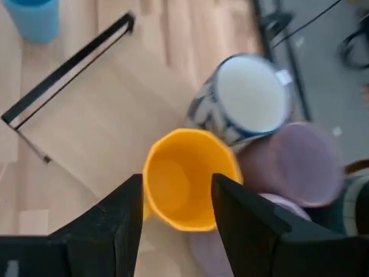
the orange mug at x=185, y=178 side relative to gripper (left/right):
right
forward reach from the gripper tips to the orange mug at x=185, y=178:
17.2cm
